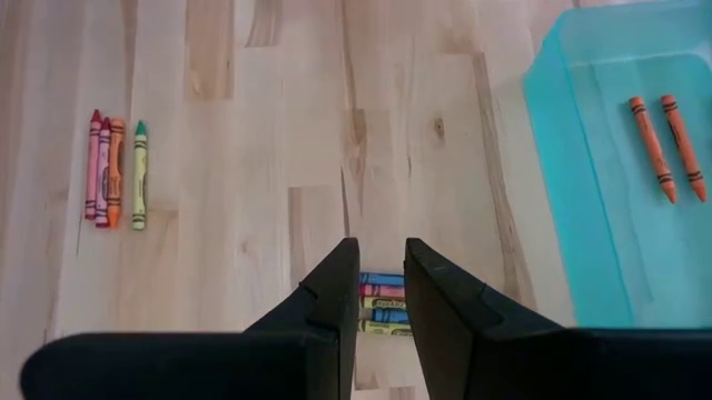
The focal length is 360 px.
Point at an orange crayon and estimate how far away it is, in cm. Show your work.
Position in the image: (695, 178)
Endpoints: (666, 94), (703, 200)
Apparent size = √((703 − 666)² + (200 − 94)²) = 112 px
True size ≈ 9.1 cm
Distance from the camera = focal length × true size / apparent size = 360 × 9.1 / 112 = 29.2 cm
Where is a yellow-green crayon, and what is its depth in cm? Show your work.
Position in the image: (139, 140)
Endpoints: (139, 121), (139, 229)
Apparent size = 229 − 121 = 108 px
True size ≈ 8.9 cm
Distance from the camera = focal length × true size / apparent size = 360 × 8.9 / 108 = 29.7 cm
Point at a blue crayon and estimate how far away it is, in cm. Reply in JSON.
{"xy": [372, 278], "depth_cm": 27.1}
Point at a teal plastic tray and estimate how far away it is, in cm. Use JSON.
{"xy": [624, 51], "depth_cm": 30.7}
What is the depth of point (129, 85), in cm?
30.7
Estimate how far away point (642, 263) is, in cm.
28.0
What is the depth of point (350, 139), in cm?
29.9
